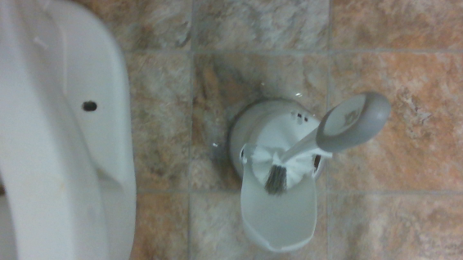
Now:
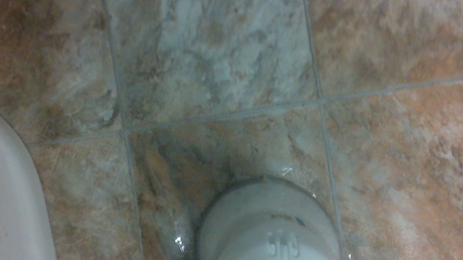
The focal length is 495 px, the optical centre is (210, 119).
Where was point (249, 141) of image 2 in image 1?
[276, 72]
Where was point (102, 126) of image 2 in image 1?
[177, 46]
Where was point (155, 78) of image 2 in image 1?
[219, 18]
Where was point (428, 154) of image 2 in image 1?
[395, 98]
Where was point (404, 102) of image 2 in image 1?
[385, 61]
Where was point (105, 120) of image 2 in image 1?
[180, 42]
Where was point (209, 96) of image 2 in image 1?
[254, 36]
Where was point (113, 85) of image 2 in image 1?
[189, 19]
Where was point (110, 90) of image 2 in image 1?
[186, 21]
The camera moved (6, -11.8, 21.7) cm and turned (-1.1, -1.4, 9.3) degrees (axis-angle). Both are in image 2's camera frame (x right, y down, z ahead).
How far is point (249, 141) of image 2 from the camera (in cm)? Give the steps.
Same point in image 1: (276, 72)
Lens distortion: small
Without the rotation = (276, 72) rotated by (1.1, 1.4, -9.3) degrees = (279, 51)
Shift in y = 51 − 141 = -90 px
Pixels from centre = 51 − 119 = -68 px
Depth = (focal length × move down − pixels from centre × move ahead) / shift = (495 × (-11.8) − (-68) × 21.7) / (-90) = (-5841 − (-1475.6)) / (-90) = -4365.4 / (-90) = 48.5 cm
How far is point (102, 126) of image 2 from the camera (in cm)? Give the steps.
Same point in image 1: (177, 46)
Lens distortion: small
Without the rotation = (177, 46) rotated by (1.1, 1.4, -9.3) degrees = (177, 42)
Shift in y = 42 − 126 = -84 px
Pixels from centre = 42 − 119 = -77 px
Depth = (focal length × move down − pixels from centre × move ahead) / shift = (495 × (-11.8) − (-77) × 21.7) / (-84) = (-5841 − (-1670.9)) / (-84) = -4170.1 / (-84) = 49.6 cm
